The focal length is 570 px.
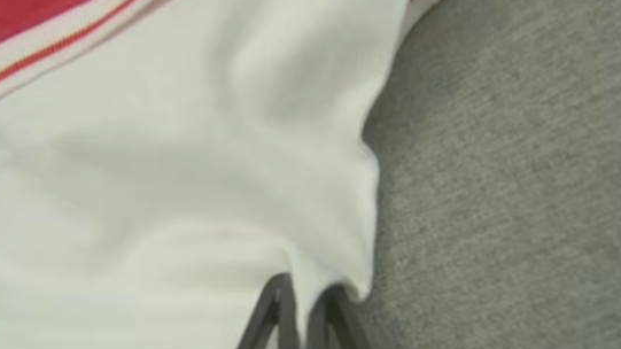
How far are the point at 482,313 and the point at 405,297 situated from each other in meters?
0.01

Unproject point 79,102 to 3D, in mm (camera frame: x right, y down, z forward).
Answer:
(-51, -16, 125)

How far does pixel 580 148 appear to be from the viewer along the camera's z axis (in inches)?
4.17

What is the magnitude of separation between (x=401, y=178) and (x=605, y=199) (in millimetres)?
37

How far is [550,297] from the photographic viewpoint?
0.10 metres

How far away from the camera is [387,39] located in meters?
0.12

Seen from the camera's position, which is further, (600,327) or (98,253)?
(98,253)

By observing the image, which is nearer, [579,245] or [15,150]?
[579,245]

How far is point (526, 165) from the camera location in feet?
0.36

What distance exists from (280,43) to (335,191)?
0.101 ft

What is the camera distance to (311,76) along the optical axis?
0.380 feet

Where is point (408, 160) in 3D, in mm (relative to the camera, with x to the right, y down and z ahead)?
(20, -3, 121)

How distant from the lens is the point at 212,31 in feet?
0.39

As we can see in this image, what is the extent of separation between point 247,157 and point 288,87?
0.02 metres

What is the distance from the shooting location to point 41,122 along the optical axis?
12.7 centimetres

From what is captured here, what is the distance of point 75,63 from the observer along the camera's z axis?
131 millimetres

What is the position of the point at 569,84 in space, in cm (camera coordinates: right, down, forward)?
(4.9, -1.7, 11.3)

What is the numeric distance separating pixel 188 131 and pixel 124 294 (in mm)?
39

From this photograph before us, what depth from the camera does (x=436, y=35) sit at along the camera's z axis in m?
0.13

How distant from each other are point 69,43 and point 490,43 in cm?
9.4
